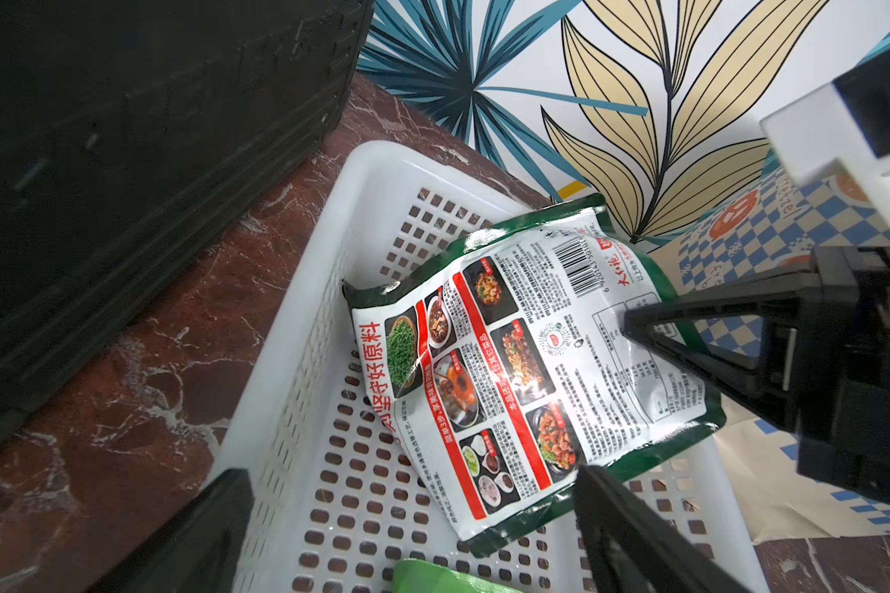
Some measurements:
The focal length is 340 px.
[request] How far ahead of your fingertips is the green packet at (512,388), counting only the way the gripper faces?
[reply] About 0.096 metres.
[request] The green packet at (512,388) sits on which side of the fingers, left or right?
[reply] Right.
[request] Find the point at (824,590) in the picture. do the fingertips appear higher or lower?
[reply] Higher.
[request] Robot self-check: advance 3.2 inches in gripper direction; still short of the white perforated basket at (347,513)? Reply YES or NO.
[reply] NO.
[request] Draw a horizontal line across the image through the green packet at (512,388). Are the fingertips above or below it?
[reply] Below.
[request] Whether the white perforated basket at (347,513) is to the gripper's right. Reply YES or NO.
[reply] NO.
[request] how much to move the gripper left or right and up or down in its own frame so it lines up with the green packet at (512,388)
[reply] Right by 0.061 metres, then down by 0.057 metres.
